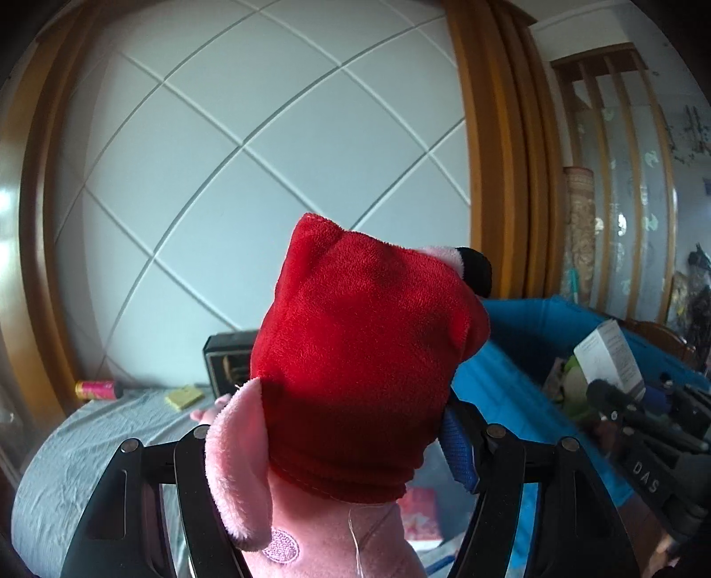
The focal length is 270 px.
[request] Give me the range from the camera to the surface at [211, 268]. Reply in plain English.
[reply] The depth is 72.8 centimetres.
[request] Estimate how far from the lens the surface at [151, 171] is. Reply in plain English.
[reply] Depth: 59.4 centimetres.
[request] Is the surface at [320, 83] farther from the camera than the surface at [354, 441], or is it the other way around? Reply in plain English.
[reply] The surface at [320, 83] is farther.
